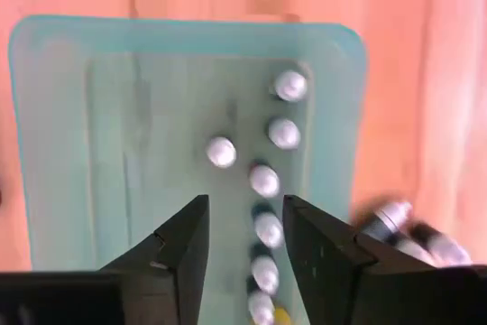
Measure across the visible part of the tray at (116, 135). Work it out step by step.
Physical size ≈ 26.0 cm
Opposite edges: (22, 167), (351, 177)
Size in the image = √((351 - 22)² + (177 - 167)²) = 329 px
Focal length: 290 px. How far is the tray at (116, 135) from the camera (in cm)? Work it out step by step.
Depth = focal length × physical size / size in the image = 290 × 26.0 / 329 = 22.9 cm
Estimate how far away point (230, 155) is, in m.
0.19
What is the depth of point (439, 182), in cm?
23.1
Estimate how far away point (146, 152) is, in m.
0.23
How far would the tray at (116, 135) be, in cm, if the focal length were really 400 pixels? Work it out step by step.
Depth = focal length × physical size / size in the image = 400 × 26.0 / 329 = 31.6 cm
